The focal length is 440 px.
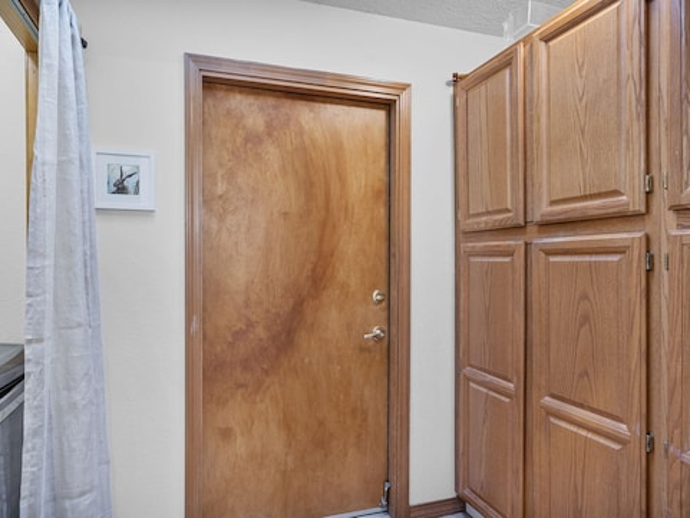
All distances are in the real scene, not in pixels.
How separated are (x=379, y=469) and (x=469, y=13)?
7.29 feet

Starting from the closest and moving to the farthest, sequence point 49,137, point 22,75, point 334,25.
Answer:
point 49,137
point 22,75
point 334,25

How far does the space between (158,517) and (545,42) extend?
2.38 metres

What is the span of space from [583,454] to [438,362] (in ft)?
2.53

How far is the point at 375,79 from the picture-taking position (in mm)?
2079

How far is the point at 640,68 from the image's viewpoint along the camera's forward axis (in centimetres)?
134

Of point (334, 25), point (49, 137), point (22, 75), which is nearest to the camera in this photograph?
point (49, 137)

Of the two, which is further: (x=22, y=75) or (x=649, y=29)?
(x=22, y=75)

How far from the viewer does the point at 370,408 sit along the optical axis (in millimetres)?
2160

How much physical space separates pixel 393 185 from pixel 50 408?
163 centimetres

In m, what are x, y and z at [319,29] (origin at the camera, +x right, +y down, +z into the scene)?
(-0.12, -1.04, 1.99)

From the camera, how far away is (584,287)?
5.02 ft

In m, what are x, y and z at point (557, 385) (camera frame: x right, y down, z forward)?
(0.76, 0.45, 1.63)

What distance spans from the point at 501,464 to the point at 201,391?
1.29 metres

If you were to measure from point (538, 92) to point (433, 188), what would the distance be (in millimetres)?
647

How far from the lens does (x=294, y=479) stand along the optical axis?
203 centimetres

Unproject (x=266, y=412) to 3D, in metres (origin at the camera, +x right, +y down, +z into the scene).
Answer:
(-0.36, 0.70, 1.98)

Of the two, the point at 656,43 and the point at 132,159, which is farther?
the point at 132,159

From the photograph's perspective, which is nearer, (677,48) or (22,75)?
(677,48)

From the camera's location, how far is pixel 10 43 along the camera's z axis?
1.60 m

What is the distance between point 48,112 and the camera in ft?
3.74

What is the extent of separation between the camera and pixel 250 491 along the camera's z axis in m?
1.96

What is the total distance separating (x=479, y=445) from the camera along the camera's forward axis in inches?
79.6
